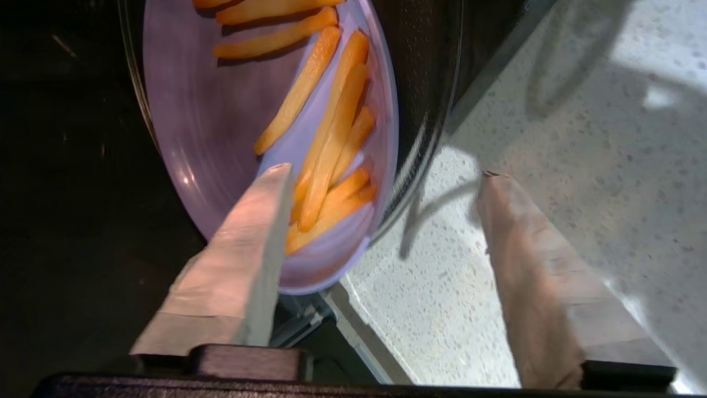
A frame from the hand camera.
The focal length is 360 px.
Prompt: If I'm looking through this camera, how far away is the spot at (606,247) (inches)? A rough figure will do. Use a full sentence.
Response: From where the picture was taken, the spot at (606,247) is about 7 in away.

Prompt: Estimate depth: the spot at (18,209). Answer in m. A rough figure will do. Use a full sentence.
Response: The range from the camera to the spot at (18,209) is 0.26 m.

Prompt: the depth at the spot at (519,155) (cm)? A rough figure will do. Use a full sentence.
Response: The spot at (519,155) is at a depth of 20 cm.

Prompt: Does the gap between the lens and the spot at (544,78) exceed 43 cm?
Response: No.

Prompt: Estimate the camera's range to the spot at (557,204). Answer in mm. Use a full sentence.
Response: Along the camera's viewing axis, the spot at (557,204) is 195 mm out.

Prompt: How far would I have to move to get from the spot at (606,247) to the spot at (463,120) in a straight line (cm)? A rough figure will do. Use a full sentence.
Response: The estimated distance from the spot at (463,120) to the spot at (606,247) is 10 cm.

